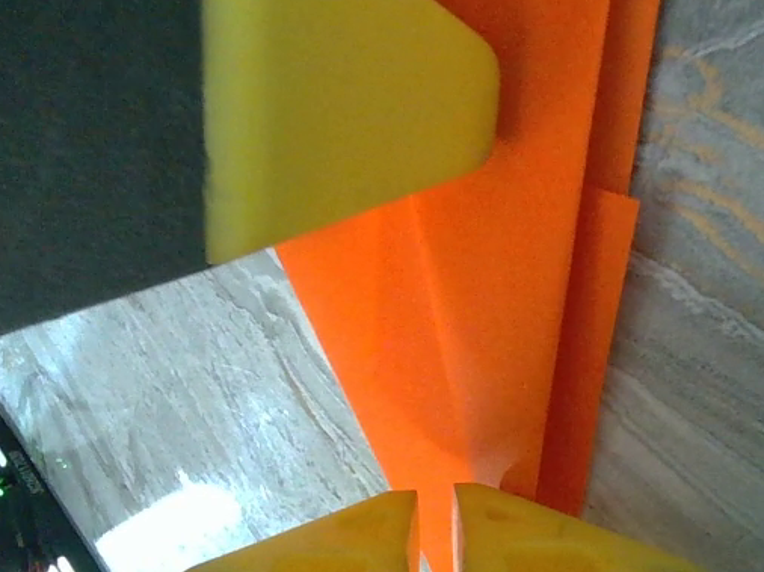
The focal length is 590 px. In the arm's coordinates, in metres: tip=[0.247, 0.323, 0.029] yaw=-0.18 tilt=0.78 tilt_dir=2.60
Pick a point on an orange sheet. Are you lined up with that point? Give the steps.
Orange sheet: pixel (434, 295)
Where the gripper would land, going straight down: (482, 486)
Offset right in the picture ≈ -0.009 m
Offset up in the picture ≈ 0.033 m
Picture right, in the arm's axes = (cos(yaw), sin(yaw)) = (cos(-0.18), sin(-0.18)) = (0.984, -0.179)
Picture up, in the arm's axes = (-sin(yaw), cos(yaw)) = (0.179, 0.984)
Move = offset right * picture right + offset up * picture up = -0.009 * (0.984, -0.179) + 0.033 * (0.179, 0.984) = (-0.003, 0.034) m
Goal = tip + move = (0.247, 0.323) + (-0.003, 0.034) = (0.244, 0.357) m
Distance to move = sqrt((-0.003)^2 + 0.034^2) = 0.034 m
Lined up (within 0.02 m)? 0.034 >= 0.02, so no
